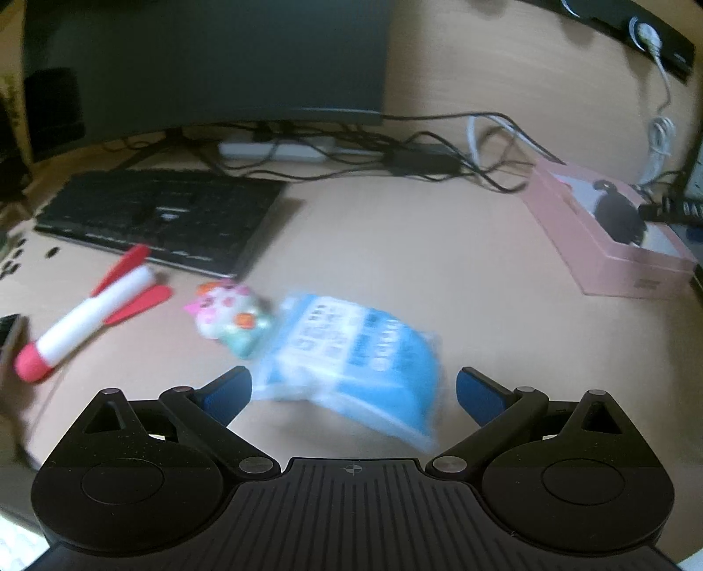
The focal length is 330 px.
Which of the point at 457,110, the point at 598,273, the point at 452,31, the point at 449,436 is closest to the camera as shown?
the point at 449,436

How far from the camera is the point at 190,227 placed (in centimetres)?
27.8

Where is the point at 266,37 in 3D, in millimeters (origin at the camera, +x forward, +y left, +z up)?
(290, 98, 286)

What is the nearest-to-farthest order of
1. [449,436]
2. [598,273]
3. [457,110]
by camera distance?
[449,436]
[598,273]
[457,110]

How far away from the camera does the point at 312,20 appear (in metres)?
0.27

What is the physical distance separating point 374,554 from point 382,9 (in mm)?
401

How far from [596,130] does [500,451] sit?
553 millimetres

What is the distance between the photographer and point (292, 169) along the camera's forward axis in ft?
1.45

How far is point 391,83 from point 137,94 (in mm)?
380

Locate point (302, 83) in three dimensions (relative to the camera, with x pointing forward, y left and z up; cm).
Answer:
(32.4, 5.7, 23.3)

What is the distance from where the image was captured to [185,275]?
0.28 meters

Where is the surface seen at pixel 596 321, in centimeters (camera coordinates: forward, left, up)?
(24.8, -23.5, -3.5)

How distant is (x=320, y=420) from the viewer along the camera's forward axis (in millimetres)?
190

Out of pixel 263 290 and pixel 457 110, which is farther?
pixel 457 110

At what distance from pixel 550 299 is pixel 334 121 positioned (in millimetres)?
303

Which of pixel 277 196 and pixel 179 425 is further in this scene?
pixel 277 196

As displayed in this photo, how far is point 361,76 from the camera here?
1.018ft

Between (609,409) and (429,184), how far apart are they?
393mm

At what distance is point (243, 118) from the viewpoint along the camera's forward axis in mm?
361

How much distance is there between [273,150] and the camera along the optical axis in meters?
0.45

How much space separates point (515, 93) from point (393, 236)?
31.5 centimetres

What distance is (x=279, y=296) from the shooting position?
0.26 meters

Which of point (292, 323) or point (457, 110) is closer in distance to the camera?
point (292, 323)
